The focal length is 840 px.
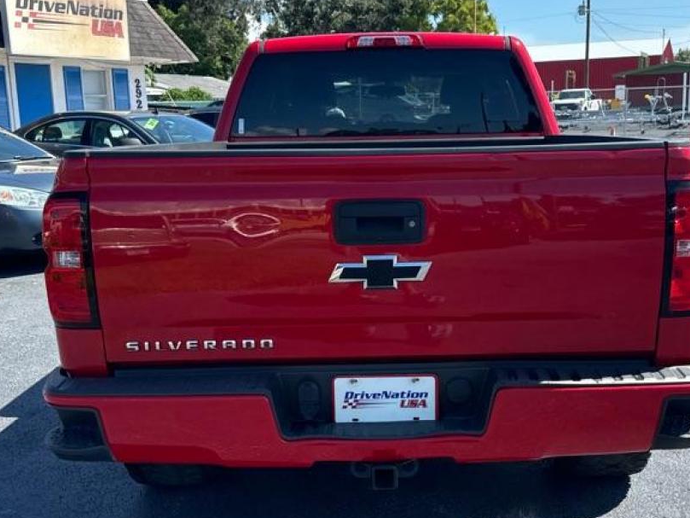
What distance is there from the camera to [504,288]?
2.69 metres

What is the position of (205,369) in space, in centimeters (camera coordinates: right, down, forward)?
(-46, 37, 284)

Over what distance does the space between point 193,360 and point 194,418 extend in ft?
0.65

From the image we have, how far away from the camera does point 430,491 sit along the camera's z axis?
3.84 m

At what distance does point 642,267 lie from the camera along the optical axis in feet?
8.67

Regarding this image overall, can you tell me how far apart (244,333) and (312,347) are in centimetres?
23

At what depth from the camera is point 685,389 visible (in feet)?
8.65

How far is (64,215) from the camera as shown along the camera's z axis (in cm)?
270

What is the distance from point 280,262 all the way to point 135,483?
6.11 ft

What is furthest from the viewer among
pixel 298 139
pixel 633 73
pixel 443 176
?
pixel 633 73

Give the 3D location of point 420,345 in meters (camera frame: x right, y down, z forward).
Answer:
(0.25, 0.28, 2.74)

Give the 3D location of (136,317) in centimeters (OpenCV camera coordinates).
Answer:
(-67, 19, 279)

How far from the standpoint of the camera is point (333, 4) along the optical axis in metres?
57.4

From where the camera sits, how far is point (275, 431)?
2745 millimetres

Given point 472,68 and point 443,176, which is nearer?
point 443,176

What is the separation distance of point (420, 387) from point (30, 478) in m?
2.29

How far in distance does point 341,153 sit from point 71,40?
806 inches

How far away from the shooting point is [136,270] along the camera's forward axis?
2741 millimetres

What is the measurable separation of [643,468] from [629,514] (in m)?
0.33

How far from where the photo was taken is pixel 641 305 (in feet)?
8.81

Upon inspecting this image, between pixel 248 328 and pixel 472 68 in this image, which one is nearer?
pixel 248 328

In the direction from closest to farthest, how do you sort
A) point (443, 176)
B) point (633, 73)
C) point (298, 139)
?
point (443, 176) → point (298, 139) → point (633, 73)

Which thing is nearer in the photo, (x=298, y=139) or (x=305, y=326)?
(x=305, y=326)
